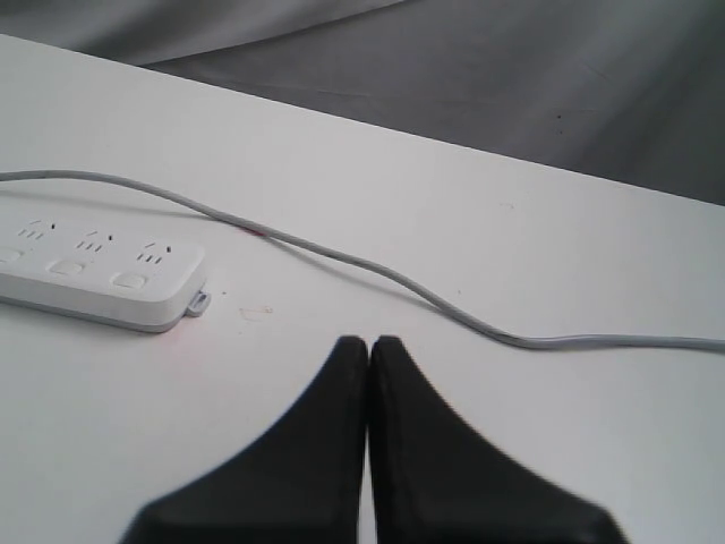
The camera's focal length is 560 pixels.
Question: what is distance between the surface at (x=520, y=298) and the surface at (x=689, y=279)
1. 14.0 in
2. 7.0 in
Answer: 2. 7.0 in

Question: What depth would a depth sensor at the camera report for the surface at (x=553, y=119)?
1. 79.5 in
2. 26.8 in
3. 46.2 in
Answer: 3. 46.2 in

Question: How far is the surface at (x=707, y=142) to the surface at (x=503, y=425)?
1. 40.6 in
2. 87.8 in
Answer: 1. 40.6 in

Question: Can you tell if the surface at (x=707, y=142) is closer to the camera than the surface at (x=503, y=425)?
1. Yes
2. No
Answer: 2. No

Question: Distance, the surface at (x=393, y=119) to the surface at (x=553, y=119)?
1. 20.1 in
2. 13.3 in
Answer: 2. 13.3 in

